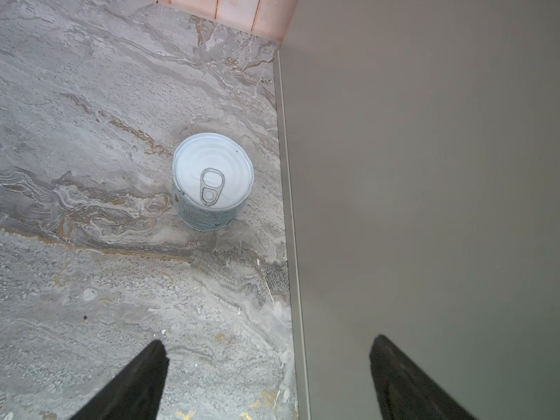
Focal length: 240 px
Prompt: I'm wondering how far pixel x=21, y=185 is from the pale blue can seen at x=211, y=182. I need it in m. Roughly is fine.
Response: Around 0.17 meters, point to point.

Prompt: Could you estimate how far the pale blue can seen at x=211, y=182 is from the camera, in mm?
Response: 212 millimeters or so.

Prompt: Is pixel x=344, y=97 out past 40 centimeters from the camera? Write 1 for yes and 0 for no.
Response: 0

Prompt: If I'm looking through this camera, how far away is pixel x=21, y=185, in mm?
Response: That's 204 millimeters.

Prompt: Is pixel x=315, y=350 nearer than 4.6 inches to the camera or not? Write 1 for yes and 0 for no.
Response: 0

